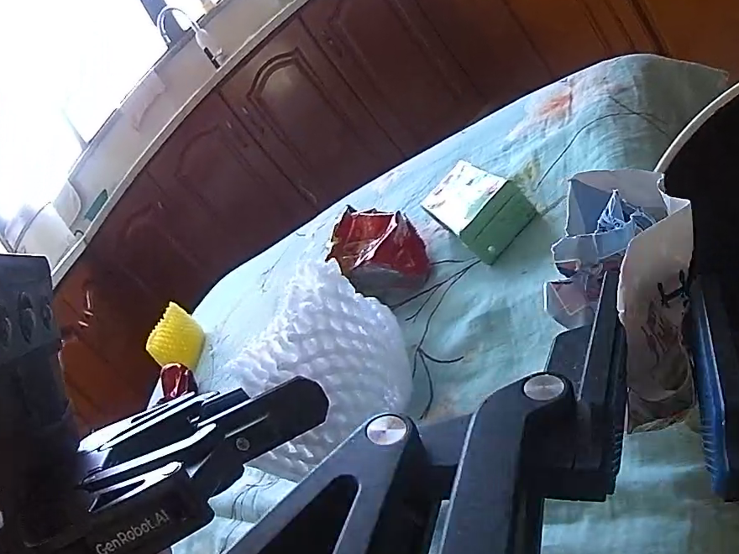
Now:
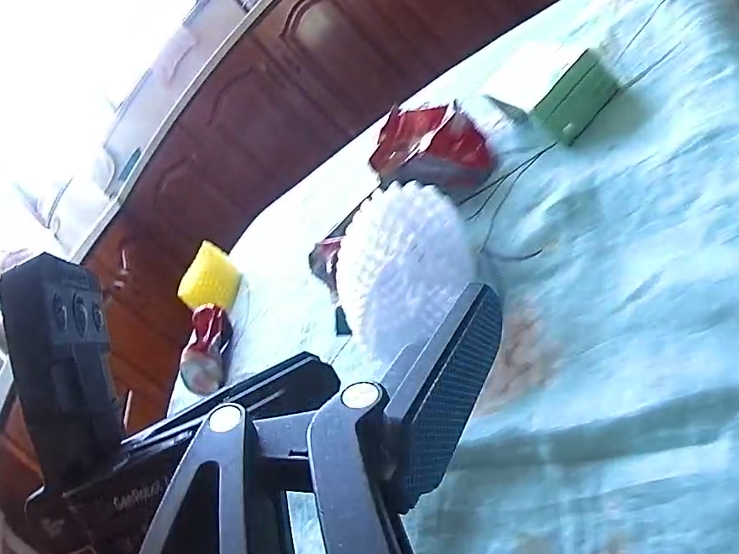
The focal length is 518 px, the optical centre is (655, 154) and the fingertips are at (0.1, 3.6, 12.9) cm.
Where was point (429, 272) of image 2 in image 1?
[358, 368]
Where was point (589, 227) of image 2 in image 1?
[501, 342]
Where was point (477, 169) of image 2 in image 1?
[415, 276]
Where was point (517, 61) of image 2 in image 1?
[452, 178]
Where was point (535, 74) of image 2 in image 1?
[466, 196]
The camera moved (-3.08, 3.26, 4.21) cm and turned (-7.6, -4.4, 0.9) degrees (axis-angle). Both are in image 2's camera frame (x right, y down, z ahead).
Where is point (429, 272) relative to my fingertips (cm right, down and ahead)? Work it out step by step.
Match in image 1: (358, 368)
Lens distortion: too large to triangulate
Depth ≈ 20.2 cm
Right of the camera ≈ -9.6 cm
Down from the camera ≈ 5.0 cm
Offset = (right, down, depth) − fingertips = (-9.6, 5.0, 20.2) − (0.1, 3.6, 12.9) = (-9.7, 1.4, 7.3) cm
Between the fingers? no
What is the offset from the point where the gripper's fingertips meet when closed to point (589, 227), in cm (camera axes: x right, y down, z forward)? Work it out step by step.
Match in image 1: (501, 342)
Lens distortion: too large to triangulate
Depth ≈ 22.2 cm
Right of the camera = (x − centre x) × depth / focal length = (589 − 655) × 22.2 / 518 = -2.8 cm
Down from the camera = (y − centre y) × depth / focal length = (227 − 154) × 22.2 / 518 = 3.1 cm
Offset = (right, down, depth) − fingertips = (-2.8, 3.1, 22.2) − (0.1, 3.6, 12.9) = (-2.9, -0.5, 9.3) cm
Between the fingers? no
